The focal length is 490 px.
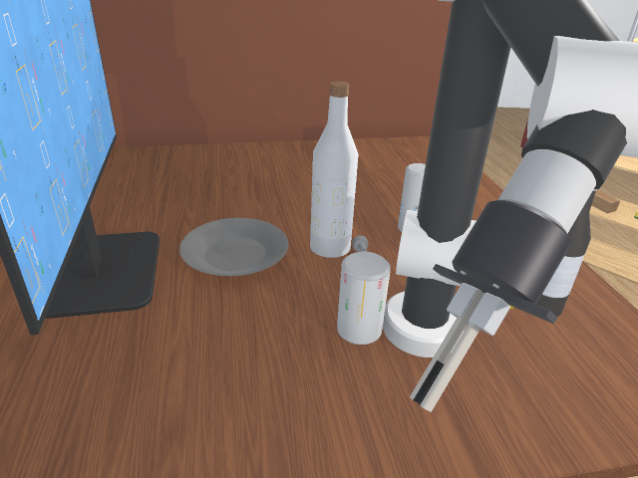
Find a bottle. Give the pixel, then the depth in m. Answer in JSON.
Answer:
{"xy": [334, 180], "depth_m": 0.805}

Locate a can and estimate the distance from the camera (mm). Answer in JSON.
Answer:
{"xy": [363, 297], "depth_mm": 650}

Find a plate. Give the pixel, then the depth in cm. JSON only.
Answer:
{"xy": [233, 246], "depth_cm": 89.9}

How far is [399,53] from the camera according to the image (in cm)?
129.8

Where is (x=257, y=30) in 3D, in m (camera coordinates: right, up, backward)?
(-0.151, 0.514, -1.203)

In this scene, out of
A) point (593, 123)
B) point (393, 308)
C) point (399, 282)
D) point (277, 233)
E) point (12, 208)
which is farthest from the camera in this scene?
point (277, 233)

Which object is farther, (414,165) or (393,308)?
(414,165)

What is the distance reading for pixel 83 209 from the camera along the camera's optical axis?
2.345 feet

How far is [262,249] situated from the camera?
0.89 meters

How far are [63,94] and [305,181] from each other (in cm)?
58.5

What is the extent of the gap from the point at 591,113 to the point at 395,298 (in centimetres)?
42.0

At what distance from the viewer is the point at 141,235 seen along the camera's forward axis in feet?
2.98

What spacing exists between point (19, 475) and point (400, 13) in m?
1.22

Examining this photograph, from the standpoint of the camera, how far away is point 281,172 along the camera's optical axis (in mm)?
1189

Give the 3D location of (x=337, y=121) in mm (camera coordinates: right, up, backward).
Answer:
(29, 186, -775)

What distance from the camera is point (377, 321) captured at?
0.68 metres

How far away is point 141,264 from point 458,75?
1.935 ft

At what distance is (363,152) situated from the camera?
1316mm

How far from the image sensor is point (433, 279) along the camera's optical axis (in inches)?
25.13

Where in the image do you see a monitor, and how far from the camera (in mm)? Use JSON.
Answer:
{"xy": [61, 169], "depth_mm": 630}

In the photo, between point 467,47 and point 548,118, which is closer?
point 548,118
